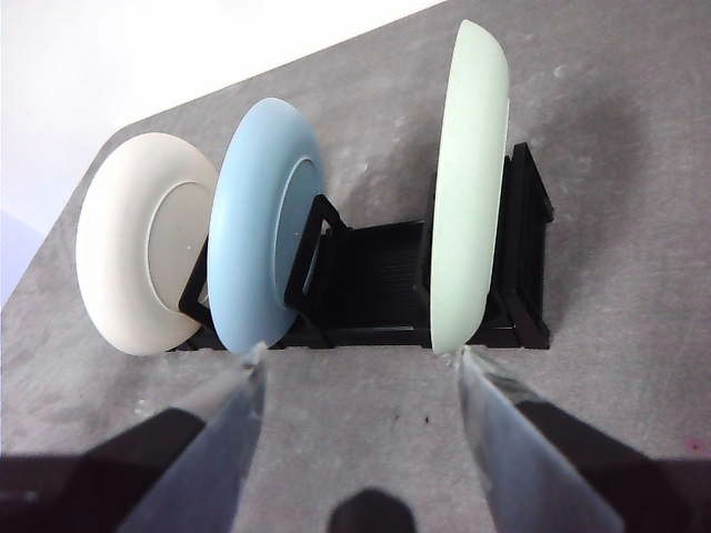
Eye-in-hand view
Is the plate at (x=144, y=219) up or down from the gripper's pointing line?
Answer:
down
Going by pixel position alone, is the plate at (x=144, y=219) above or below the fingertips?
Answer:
above
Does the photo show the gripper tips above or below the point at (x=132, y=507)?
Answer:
above
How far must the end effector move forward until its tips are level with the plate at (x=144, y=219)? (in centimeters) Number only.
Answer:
27.9
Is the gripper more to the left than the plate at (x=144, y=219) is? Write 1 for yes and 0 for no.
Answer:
0
